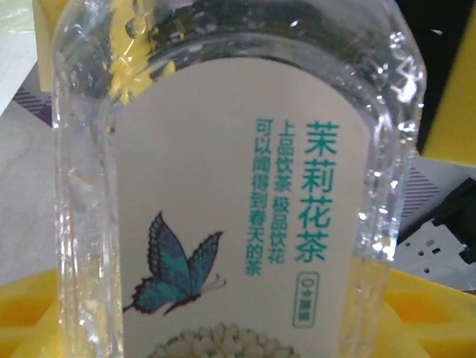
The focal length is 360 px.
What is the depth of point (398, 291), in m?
0.071
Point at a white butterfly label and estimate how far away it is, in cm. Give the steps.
Location: (243, 153)
Opposite edges: (119, 207), (360, 207)
Apparent span = 360 - 119 = 241 px
Actual span ≈ 3.8 cm
Distance from the camera = focal length * actual span / apparent span = 360 * 3.8 / 241 = 5.7 cm
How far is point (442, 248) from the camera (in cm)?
37.4
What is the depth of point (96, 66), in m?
0.061
